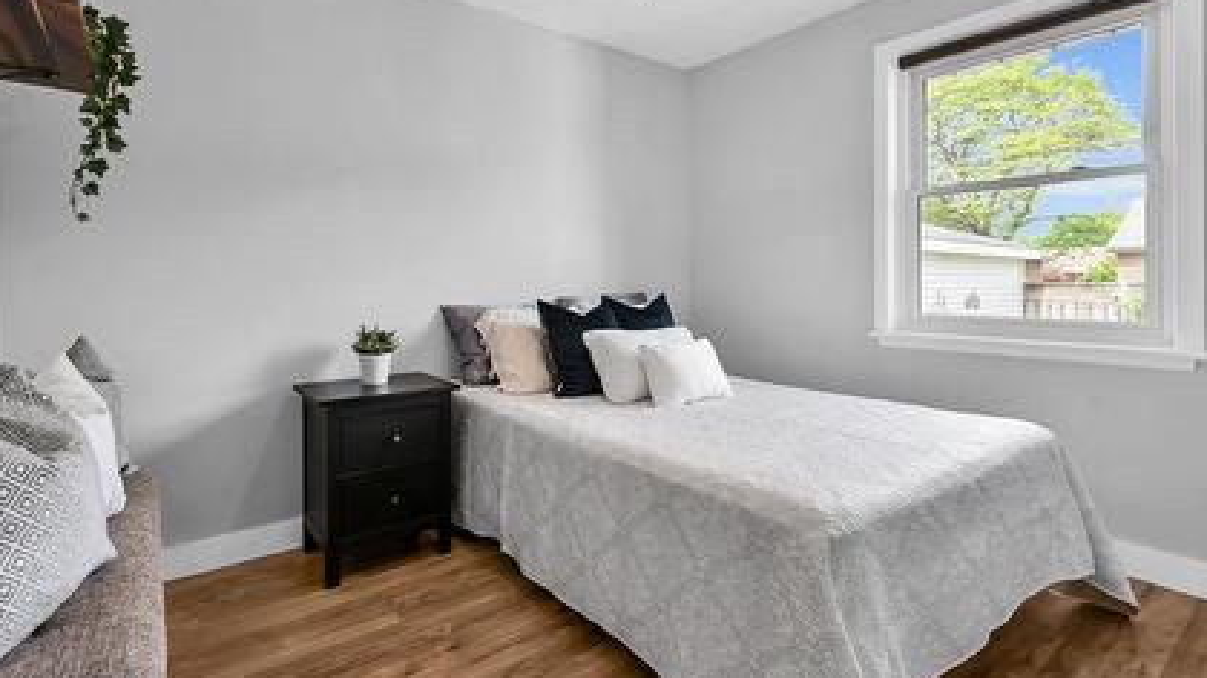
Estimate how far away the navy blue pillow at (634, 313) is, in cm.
281.4
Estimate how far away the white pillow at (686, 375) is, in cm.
236.7
